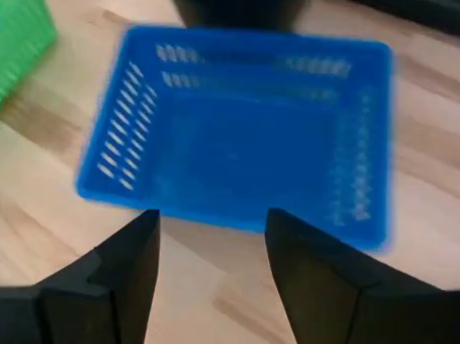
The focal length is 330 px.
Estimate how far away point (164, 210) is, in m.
0.171
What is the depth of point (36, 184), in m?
0.247
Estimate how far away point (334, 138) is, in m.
0.221
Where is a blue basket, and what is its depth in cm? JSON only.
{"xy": [241, 130], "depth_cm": 23.7}
